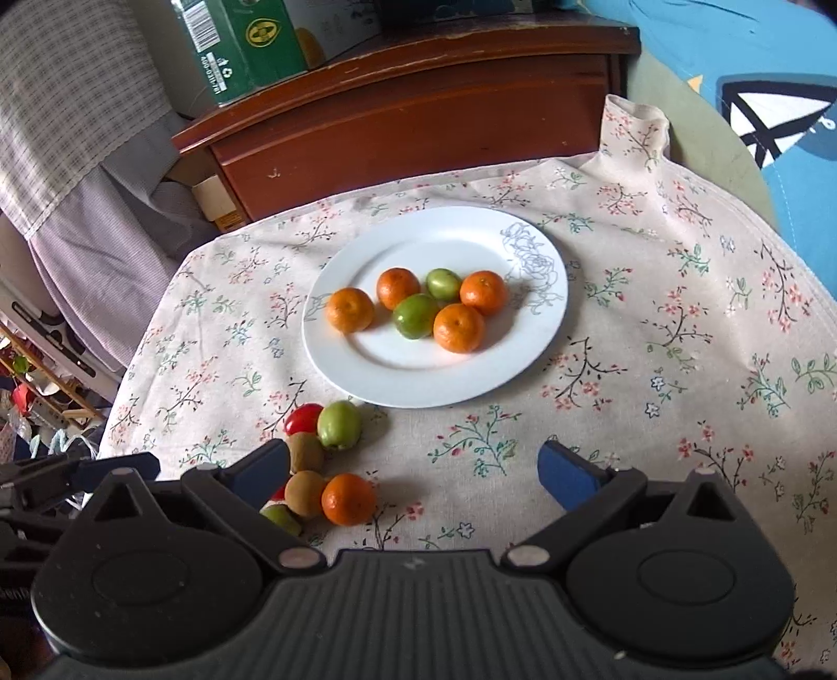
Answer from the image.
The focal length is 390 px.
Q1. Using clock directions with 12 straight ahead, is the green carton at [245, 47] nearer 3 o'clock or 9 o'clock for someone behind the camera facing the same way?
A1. 9 o'clock

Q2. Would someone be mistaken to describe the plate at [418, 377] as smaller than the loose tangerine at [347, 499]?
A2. yes

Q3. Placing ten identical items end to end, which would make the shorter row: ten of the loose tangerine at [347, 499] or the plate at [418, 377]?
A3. the loose tangerine

